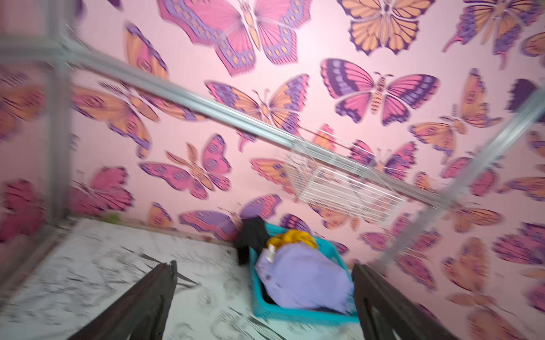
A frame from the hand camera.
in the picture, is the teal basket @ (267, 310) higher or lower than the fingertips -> The teal basket @ (267, 310) is lower in the picture.
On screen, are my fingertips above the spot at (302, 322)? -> Yes.
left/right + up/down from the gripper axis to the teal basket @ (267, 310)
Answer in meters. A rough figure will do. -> The sideways and vertical offset from the gripper's axis to the teal basket @ (267, 310) is 0.01 m to the right and 0.39 m down.
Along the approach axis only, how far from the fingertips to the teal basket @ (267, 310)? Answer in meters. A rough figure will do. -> The approach-axis offset between the TCP and the teal basket @ (267, 310) is 0.19 m.
